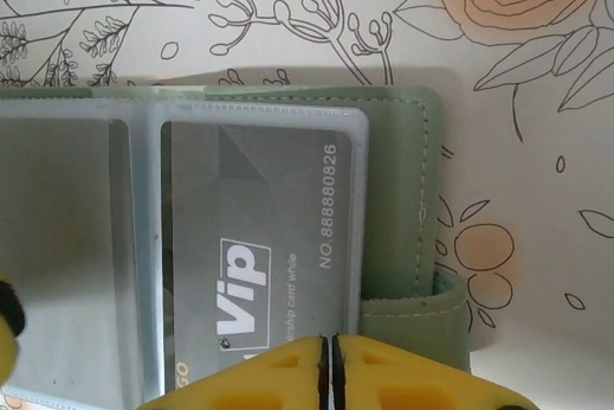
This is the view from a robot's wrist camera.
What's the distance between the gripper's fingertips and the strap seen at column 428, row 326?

2.2 centimetres.

